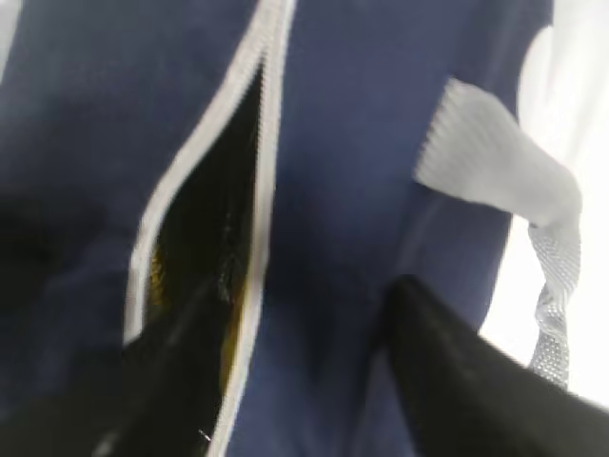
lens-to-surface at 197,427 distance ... 0.10 m.
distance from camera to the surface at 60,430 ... 0.06 m.
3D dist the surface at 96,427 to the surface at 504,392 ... 0.06 m.
